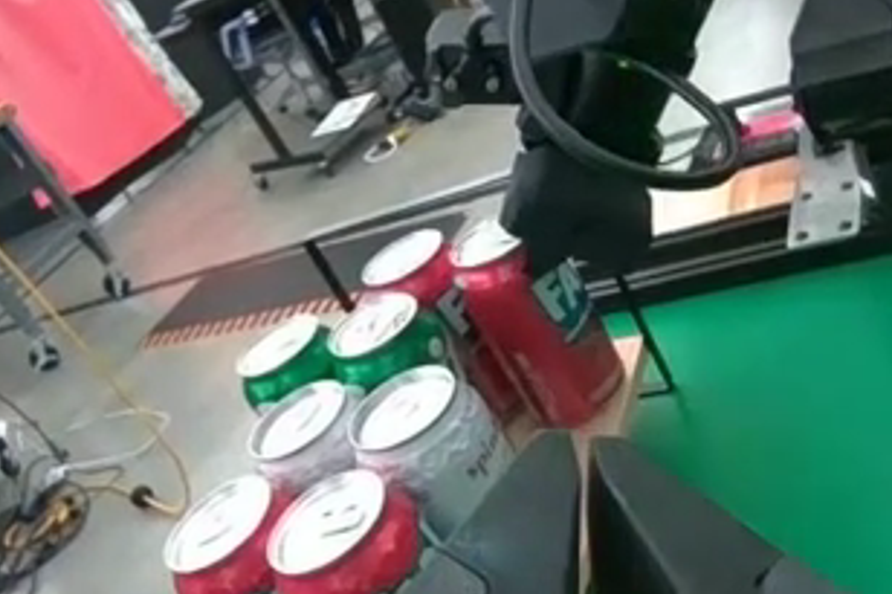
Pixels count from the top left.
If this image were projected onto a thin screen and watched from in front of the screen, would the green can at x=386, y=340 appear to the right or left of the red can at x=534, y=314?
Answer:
left
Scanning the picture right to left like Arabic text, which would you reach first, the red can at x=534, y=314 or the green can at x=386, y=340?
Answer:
the red can
